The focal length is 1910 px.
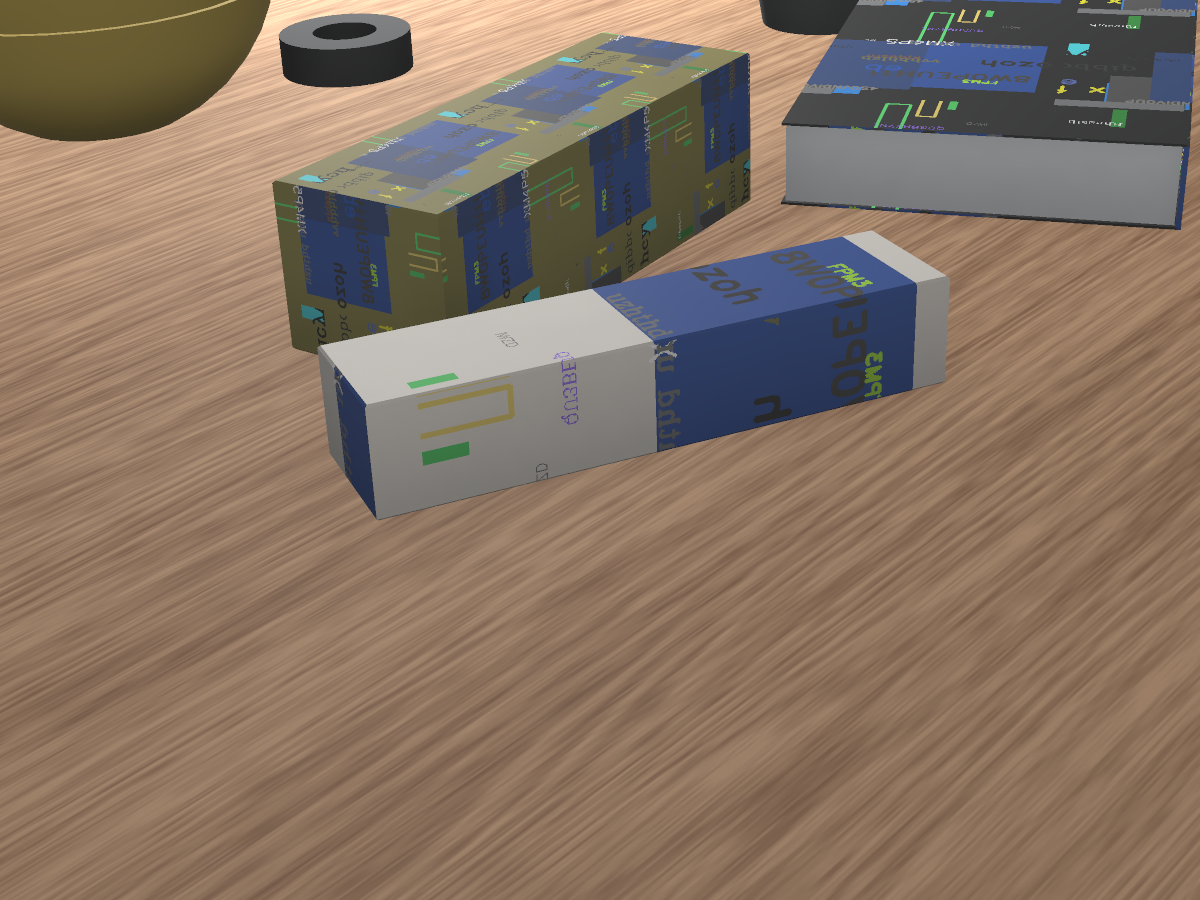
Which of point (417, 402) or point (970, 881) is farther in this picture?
point (417, 402)

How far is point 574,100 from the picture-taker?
700 millimetres

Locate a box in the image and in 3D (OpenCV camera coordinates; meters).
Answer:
(518, 189), at (-0.027, -0.086, 0.634)

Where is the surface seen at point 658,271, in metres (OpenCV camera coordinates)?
(0.022, -0.067, 0.713)

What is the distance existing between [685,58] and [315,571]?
0.992 ft

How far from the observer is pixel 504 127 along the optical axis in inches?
26.58

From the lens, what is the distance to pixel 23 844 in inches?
16.95

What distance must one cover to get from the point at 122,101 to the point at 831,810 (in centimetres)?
53.8

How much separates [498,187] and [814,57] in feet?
1.217

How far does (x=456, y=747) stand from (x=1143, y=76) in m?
0.478

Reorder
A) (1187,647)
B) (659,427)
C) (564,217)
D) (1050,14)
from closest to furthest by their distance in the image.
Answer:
1. (1187,647)
2. (659,427)
3. (564,217)
4. (1050,14)

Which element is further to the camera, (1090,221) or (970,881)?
(1090,221)

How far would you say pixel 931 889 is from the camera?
0.406m

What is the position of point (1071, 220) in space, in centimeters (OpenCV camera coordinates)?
(18.2, -8.9, 74.0)

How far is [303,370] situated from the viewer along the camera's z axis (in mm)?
648

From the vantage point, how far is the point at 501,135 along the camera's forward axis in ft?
2.190

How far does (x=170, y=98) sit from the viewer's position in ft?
2.799

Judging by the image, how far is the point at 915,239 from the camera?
732 mm
